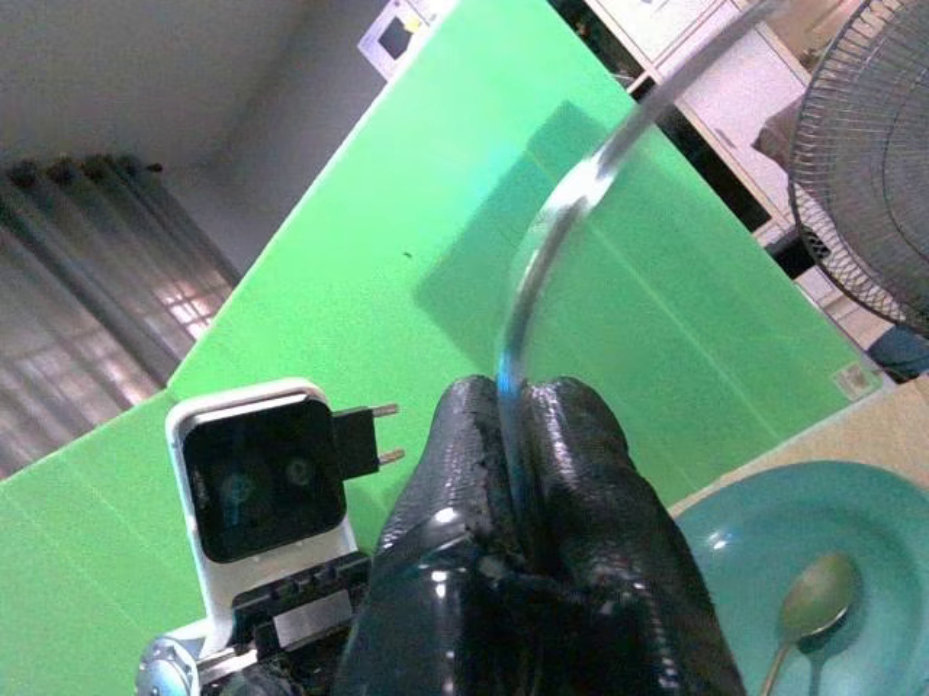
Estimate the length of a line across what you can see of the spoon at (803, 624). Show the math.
Actual size ≈ 2.7 cm
Opposite edges: (782, 604), (816, 636)
Apparent size = sqrt((816 - 782)^2 + (636 - 604)^2) = 47 px
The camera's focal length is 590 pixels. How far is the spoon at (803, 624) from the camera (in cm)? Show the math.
Distance from the camera = focal length * actual size / apparent size = 590 * 2.7 / 47 = 33.9 cm
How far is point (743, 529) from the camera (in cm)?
40.6
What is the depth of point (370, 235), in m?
0.60
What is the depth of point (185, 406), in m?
0.19
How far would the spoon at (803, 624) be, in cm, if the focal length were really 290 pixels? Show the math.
Distance from the camera = focal length * actual size / apparent size = 290 * 2.7 / 47 = 16.7 cm
